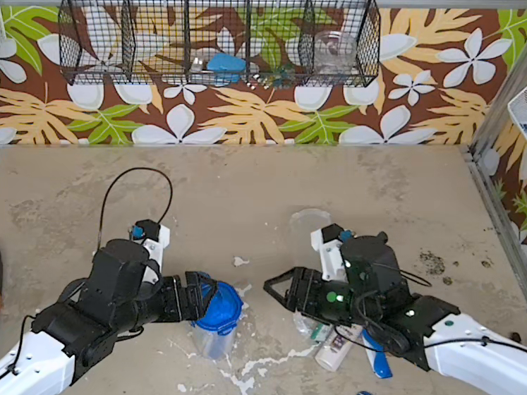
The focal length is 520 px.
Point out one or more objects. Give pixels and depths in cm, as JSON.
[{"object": "blue item in basket", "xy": [226, 65], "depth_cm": 96.0}, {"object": "black wire basket back", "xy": [154, 27], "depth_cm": 101.6}]
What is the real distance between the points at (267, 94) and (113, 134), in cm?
38.1
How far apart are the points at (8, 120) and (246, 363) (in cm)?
77.9
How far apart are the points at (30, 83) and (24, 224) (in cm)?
30.9
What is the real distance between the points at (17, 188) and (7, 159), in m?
0.108
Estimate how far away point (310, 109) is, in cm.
120.1
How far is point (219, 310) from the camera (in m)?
0.805
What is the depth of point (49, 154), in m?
1.247
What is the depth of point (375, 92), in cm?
115.7
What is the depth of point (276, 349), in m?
0.923
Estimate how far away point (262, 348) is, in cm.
92.3
